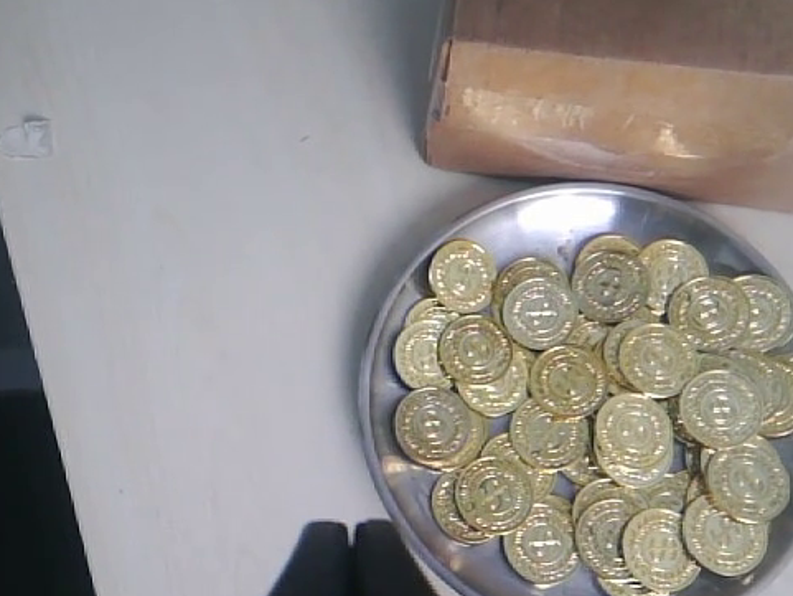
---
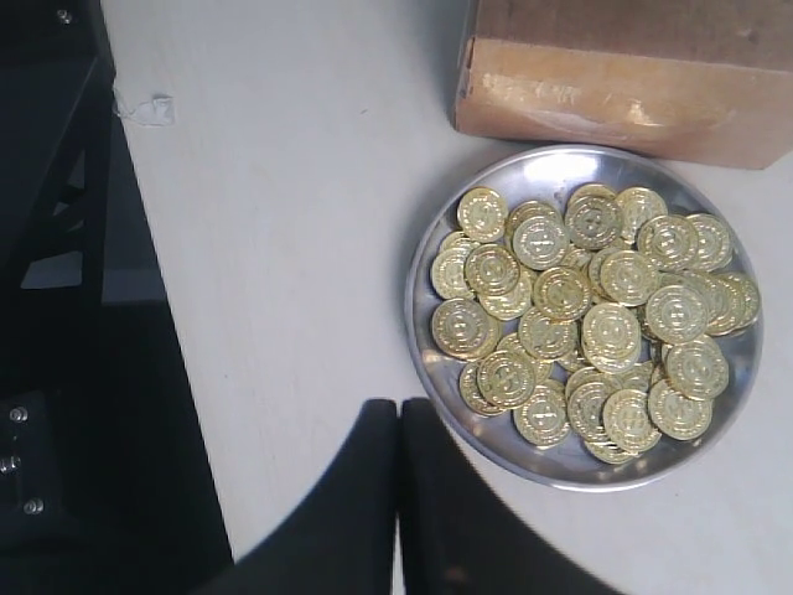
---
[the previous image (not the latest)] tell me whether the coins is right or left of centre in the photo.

right

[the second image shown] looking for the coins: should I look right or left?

right

